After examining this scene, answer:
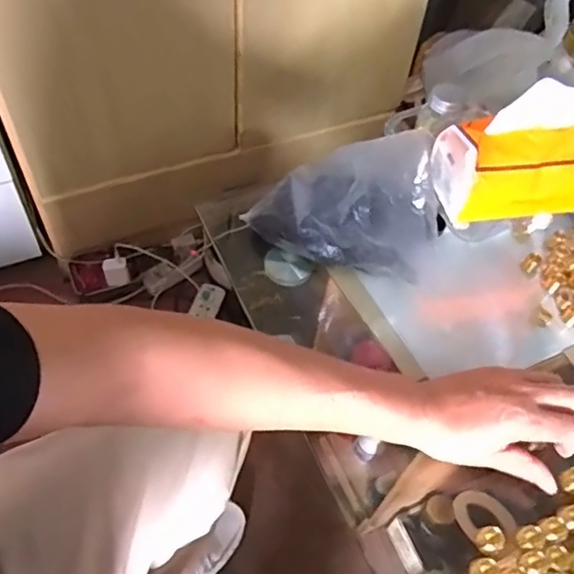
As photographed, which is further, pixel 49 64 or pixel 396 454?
pixel 49 64

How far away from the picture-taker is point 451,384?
1.559ft

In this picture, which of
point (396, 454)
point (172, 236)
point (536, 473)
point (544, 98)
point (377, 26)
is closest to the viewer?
point (536, 473)

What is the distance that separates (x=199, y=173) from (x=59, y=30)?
458mm

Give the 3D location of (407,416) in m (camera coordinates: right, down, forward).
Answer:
(0.097, 0.104, 0.452)

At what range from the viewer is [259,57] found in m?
1.04

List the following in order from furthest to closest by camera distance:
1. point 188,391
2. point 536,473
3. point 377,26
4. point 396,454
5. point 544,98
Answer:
point 377,26 > point 396,454 > point 544,98 > point 536,473 > point 188,391

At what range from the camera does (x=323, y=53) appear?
1044 mm

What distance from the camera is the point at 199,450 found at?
50.8 centimetres

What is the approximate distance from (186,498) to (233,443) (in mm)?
65

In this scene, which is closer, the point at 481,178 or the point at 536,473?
the point at 536,473

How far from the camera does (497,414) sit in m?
0.45

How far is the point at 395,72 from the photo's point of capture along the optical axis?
3.793ft

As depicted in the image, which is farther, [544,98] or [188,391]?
[544,98]

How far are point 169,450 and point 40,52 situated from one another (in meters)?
1.11

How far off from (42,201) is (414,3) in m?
0.75

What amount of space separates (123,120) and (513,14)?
96.8cm

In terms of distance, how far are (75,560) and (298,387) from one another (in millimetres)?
253

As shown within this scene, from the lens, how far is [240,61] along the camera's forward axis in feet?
3.40

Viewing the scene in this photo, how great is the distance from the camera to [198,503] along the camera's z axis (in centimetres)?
52.6

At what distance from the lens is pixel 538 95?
0.54 meters

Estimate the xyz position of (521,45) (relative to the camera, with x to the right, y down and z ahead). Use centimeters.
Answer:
(41.0, -42.2, 101.4)

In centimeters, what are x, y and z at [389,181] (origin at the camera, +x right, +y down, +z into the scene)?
(9.2, -9.4, 51.1)
